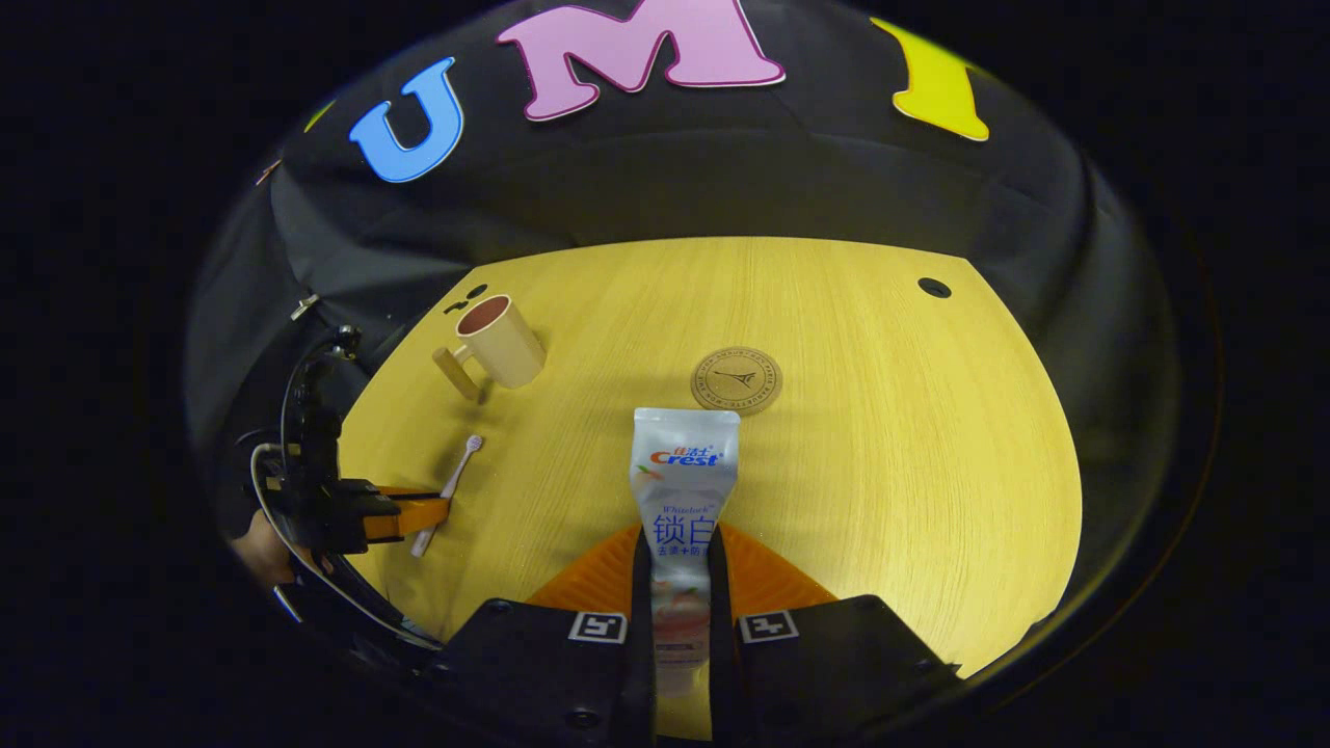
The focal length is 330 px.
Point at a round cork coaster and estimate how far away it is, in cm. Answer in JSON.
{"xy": [736, 375], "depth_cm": 34.1}
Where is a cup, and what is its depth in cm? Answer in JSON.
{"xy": [496, 336], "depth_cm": 33.0}
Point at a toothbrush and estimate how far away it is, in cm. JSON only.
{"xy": [473, 443], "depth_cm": 33.8}
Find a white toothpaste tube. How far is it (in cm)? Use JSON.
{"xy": [681, 453], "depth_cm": 13.0}
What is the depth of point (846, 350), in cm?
33.1
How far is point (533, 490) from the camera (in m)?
0.29
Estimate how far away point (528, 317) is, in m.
0.50
